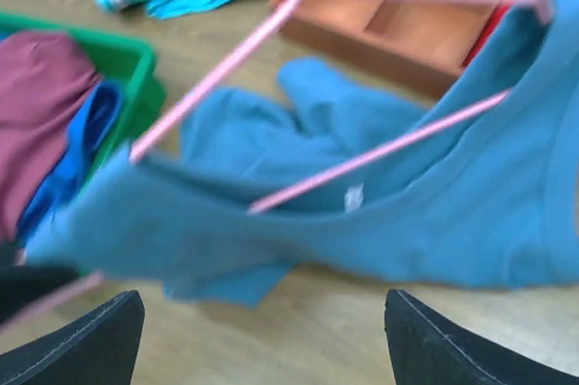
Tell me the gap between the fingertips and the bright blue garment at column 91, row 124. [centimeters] 30.5 cm.
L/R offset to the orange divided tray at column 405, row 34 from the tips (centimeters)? Right 12.1 cm.
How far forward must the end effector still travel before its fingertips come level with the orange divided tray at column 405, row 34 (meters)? 0.336 m.
